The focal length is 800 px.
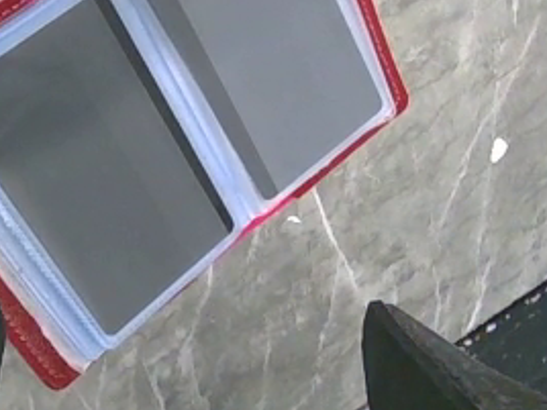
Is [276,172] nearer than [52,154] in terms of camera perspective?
No

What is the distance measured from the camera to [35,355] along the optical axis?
23.2 cm

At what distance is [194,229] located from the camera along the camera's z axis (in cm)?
24.5

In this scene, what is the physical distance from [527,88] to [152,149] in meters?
0.177

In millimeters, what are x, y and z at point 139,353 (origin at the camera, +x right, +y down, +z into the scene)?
(-44, 49, 257)

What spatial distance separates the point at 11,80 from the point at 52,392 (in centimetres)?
9.9

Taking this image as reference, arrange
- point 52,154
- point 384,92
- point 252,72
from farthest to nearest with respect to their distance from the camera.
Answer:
point 384,92 > point 252,72 > point 52,154

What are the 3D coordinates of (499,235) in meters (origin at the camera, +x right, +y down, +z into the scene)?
(0.095, 0.013, 0.346)

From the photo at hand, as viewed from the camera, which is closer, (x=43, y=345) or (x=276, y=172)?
(x=43, y=345)

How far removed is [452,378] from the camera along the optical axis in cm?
10.3

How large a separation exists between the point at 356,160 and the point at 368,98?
0.028 metres

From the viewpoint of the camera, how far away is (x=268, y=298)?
0.927ft

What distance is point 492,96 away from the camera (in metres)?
0.325

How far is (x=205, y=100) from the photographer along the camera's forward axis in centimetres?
23.9

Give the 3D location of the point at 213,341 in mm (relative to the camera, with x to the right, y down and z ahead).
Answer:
(-21, 47, 273)

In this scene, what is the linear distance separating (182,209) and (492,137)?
14.9cm

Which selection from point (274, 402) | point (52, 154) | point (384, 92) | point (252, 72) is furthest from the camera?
point (274, 402)

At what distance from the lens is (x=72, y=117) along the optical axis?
21.5cm

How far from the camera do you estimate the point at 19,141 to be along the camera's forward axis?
0.207 metres

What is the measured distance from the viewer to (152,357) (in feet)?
0.853

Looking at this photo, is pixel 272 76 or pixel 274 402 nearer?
pixel 272 76

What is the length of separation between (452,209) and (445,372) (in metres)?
0.227

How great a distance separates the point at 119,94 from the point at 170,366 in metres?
0.095
